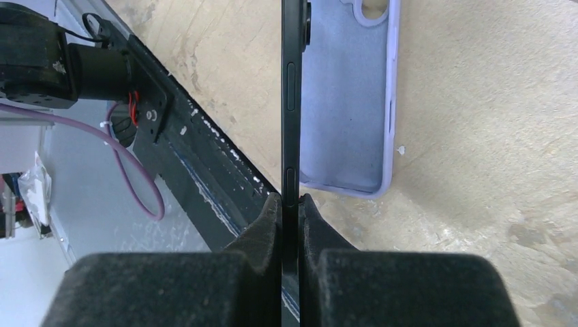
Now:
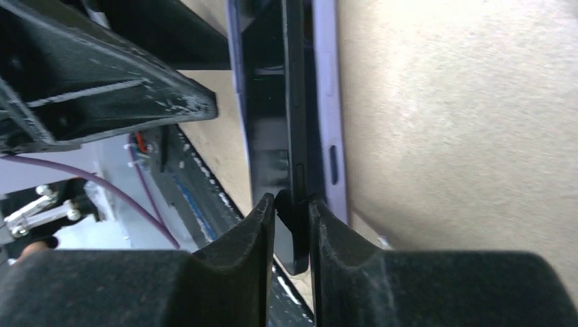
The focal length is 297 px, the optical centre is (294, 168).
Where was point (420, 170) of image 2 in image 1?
[435, 89]
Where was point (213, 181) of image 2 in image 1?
[223, 140]
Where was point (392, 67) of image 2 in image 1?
[420, 21]
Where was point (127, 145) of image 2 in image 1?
[104, 123]
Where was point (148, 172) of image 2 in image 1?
[130, 147]
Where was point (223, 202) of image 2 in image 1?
[233, 158]
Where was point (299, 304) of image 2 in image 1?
hidden
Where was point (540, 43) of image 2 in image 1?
out of view
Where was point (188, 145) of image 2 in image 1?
[197, 110]
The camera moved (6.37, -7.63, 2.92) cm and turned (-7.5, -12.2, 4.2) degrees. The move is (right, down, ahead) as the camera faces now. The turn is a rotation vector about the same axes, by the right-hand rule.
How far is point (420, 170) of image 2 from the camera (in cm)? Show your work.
In image 1: (435, 89)
Lens distortion: small
With the camera's turn undone = (435, 89) rotated by (7.5, 12.2, -4.2) degrees = (524, 16)
Shift in y = 16 - 170 = -154 px
Pixels from centre = 16 - 168 = -152 px
Depth = (focal length * move down - pixels from centre * move ahead) / shift = (297 * (-7.63) - (-152) * 2.92) / (-154) = (-2266.11 - (-443.84)) / (-154) = -1822.27 / (-154) = 11.8 cm
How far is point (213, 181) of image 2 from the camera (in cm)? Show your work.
In image 1: (223, 140)
Lens distortion: small
With the camera's turn undone = (223, 140) rotated by (7.5, 12.2, -4.2) degrees = (284, 104)
Shift in y = 104 - 181 = -77 px
Pixels from centre = 104 - 168 = -64 px
Depth = (focal length * move down - pixels from centre * move ahead) / shift = (297 * (-7.63) - (-64) * 2.92) / (-77) = (-2266.11 - (-186.88)) / (-77) = -2079.23 / (-77) = 27.0 cm
